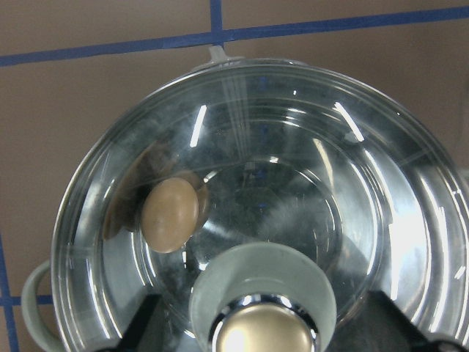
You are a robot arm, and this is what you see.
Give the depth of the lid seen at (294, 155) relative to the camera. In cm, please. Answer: ~27 cm
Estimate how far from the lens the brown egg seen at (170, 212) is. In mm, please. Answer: ~249 mm
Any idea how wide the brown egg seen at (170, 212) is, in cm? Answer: ~4 cm
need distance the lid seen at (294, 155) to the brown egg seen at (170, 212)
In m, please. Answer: ~0.11 m
